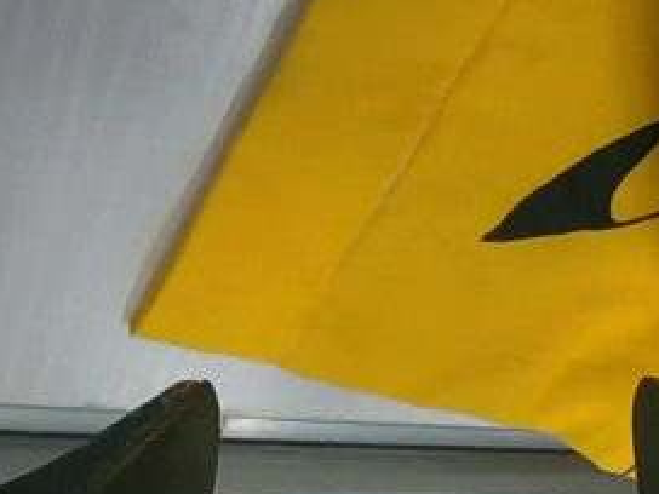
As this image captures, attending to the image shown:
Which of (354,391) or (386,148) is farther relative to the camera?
(354,391)

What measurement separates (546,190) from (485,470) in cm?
11.3

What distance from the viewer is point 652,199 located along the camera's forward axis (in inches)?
9.99

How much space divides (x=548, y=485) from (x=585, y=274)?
0.323 ft

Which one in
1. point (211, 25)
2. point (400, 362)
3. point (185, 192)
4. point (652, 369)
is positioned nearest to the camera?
point (211, 25)

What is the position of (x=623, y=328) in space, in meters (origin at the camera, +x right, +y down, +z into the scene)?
(0.090, 0.025, 0.282)

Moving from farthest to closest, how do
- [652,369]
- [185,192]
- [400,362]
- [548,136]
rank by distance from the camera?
[652,369], [400,362], [548,136], [185,192]

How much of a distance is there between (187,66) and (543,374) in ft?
0.492

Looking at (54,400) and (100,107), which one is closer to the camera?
(100,107)

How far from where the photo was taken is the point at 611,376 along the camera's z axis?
290mm

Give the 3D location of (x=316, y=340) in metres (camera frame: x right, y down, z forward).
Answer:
(-0.003, 0.024, 0.245)

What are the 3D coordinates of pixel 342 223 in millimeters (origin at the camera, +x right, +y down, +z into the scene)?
(3, -5, 225)

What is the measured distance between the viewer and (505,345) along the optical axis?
0.269 meters

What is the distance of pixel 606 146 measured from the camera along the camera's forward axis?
9.33 inches

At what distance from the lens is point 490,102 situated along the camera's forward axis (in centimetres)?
21.8

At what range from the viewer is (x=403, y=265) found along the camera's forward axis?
0.239m

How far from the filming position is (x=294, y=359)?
0.246 m

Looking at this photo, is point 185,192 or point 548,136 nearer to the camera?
point 185,192

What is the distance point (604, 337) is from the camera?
0.281 metres

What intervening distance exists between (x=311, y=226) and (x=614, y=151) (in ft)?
0.267

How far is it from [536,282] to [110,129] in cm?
12.5

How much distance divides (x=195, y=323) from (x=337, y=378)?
47 millimetres

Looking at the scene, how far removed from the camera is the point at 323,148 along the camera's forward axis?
0.210 m
